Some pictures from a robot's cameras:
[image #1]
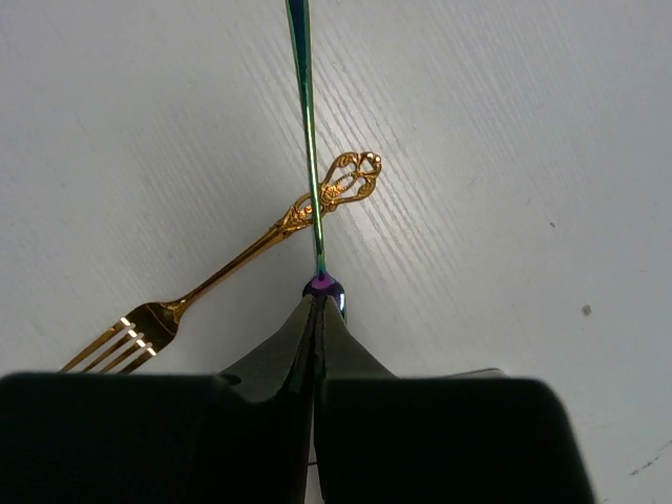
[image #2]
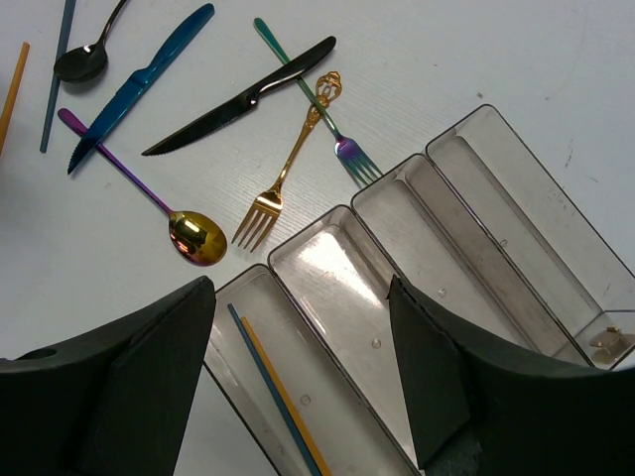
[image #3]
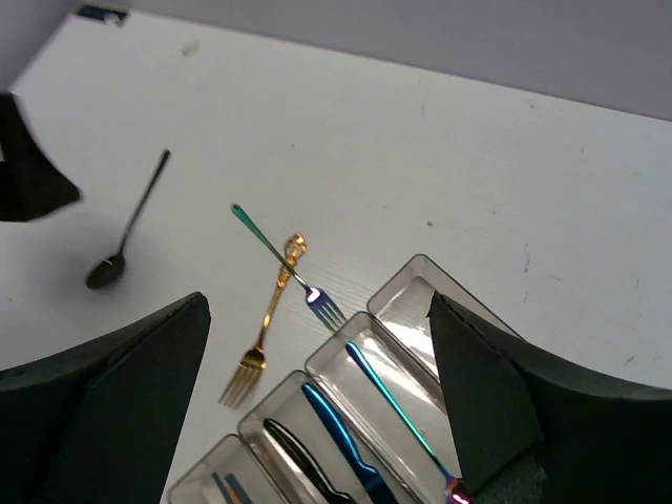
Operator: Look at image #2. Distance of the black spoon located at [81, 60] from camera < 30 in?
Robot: Yes.
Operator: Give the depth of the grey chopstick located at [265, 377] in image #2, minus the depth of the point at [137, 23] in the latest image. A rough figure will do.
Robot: -14 in.
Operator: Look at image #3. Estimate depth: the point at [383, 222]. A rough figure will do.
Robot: 19 in.
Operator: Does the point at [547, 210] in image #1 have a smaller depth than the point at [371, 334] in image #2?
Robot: Yes.
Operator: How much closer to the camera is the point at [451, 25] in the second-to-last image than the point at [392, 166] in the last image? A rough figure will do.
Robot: 4 in.
